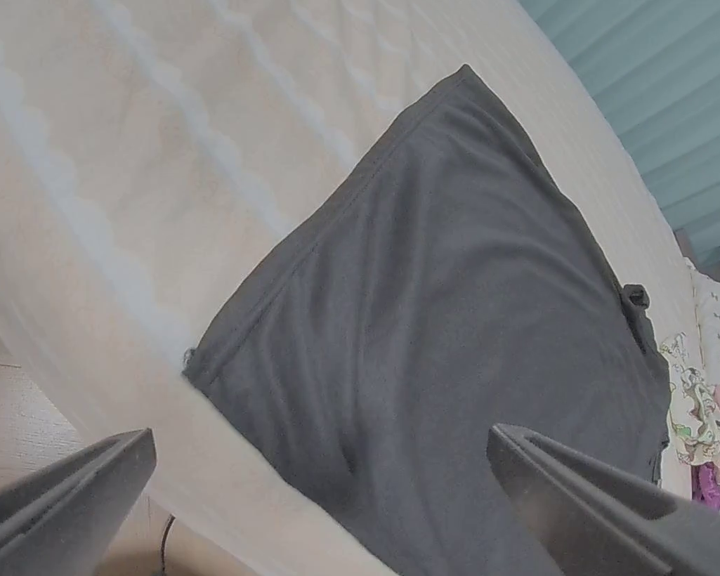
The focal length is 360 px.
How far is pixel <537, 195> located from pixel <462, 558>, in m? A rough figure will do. 0.34 metres
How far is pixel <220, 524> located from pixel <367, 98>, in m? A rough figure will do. 0.29 metres
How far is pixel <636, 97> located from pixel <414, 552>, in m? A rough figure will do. 1.78 metres
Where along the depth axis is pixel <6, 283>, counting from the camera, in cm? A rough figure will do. 12 centimetres
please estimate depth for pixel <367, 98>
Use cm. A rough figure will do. 26 centimetres
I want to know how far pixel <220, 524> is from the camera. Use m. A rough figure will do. 0.16 metres
